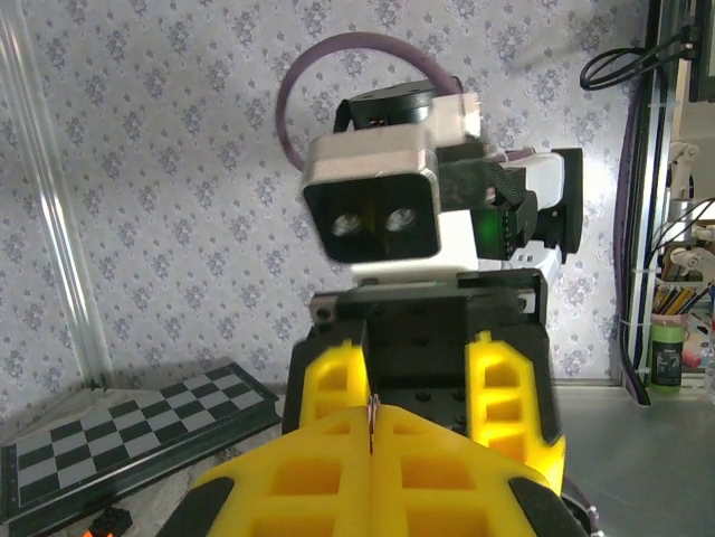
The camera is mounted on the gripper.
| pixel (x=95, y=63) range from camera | 75.6 centimeters |
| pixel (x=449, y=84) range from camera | 20.8 centimeters |
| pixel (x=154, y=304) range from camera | 86.8 centimeters |
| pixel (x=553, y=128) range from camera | 66.2 centimeters |
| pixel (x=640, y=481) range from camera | 53.2 centimeters |
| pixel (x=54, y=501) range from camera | 51.8 centimeters |
